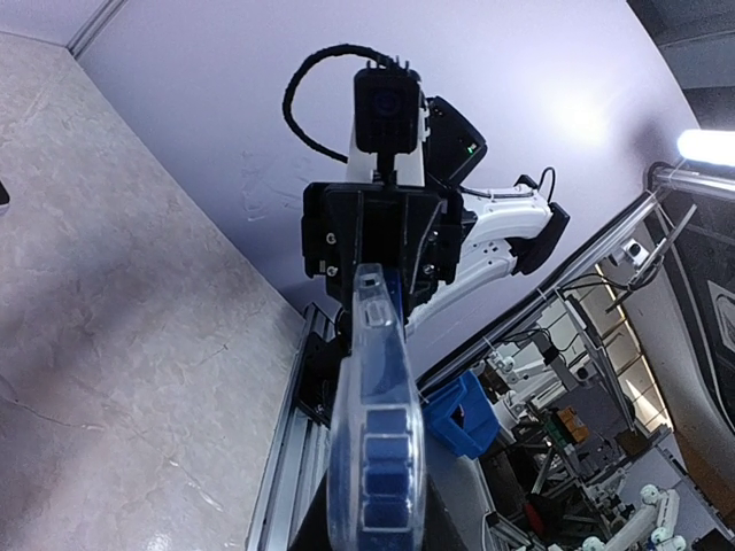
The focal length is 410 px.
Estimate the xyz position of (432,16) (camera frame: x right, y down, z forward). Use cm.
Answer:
(11.3, -46.3, 61.7)

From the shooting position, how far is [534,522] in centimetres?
271.2

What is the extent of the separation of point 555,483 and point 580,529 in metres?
0.682

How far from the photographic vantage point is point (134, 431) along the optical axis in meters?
0.259

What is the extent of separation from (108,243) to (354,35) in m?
0.528

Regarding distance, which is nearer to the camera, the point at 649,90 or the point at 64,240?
the point at 64,240

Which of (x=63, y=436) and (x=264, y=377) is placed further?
(x=264, y=377)

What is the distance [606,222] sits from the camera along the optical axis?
2.429 feet

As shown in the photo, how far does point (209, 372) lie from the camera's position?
39.0 centimetres

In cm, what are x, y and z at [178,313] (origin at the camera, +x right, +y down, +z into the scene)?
(-20.7, 4.1, 40.8)

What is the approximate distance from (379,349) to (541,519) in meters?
3.558

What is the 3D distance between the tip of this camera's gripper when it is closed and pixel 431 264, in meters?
0.170

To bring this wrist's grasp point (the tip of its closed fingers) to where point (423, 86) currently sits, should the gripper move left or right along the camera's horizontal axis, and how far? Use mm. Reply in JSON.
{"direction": "right", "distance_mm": 94}

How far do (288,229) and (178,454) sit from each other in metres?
0.504

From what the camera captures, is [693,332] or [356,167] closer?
[356,167]

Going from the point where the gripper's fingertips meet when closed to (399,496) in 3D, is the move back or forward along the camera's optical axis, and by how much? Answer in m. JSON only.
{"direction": "back", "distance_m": 0.046}

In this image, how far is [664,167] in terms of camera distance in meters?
0.688

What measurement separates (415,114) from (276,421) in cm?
35.6

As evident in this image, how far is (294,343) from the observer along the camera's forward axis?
601 mm

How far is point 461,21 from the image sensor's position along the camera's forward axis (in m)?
0.619

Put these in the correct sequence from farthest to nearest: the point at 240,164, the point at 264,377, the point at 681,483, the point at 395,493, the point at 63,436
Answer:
the point at 681,483 → the point at 240,164 → the point at 264,377 → the point at 63,436 → the point at 395,493

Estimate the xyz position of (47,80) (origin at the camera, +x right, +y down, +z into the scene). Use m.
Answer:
(-0.482, -0.293, 0.424)

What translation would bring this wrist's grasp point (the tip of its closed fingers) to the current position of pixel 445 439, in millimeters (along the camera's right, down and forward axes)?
(157, 288, 696)

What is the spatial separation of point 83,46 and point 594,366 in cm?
128.4

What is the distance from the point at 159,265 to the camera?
1.417 ft

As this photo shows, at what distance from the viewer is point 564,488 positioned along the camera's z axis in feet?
9.729

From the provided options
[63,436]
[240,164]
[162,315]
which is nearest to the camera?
[63,436]
